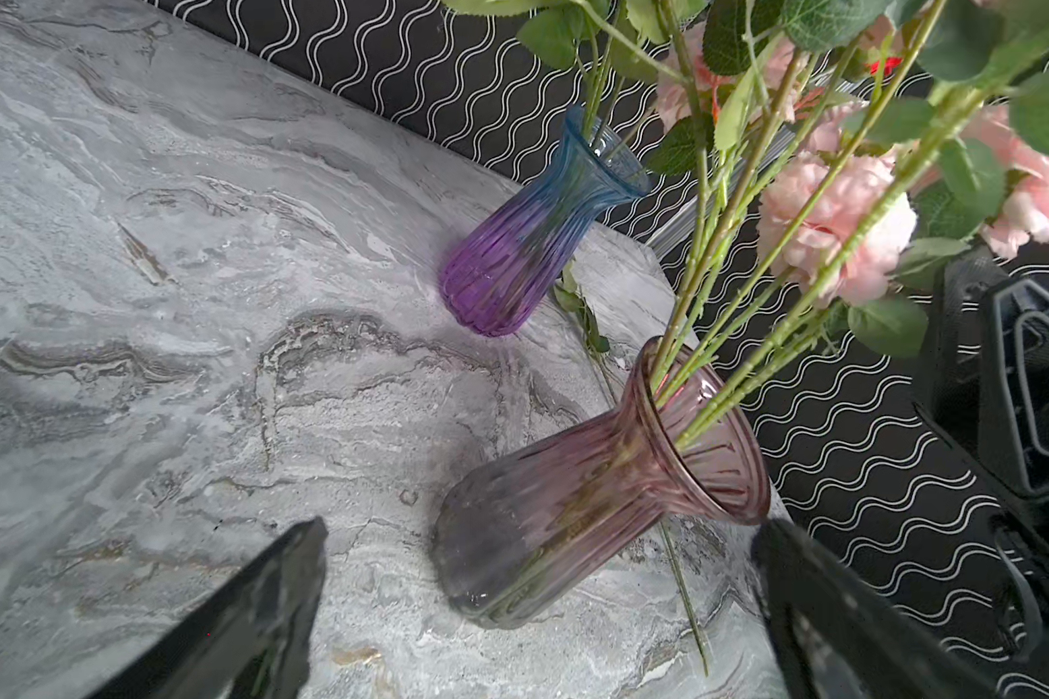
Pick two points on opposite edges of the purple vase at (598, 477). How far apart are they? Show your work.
True span ≈ 22.6 cm
Opposite edges: (431, 549), (742, 415)
Apparent span = √((742 - 431)² + (549 - 415)²) = 339 px
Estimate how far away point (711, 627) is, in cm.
45.2
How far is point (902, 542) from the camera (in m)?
0.620
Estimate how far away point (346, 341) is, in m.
0.376
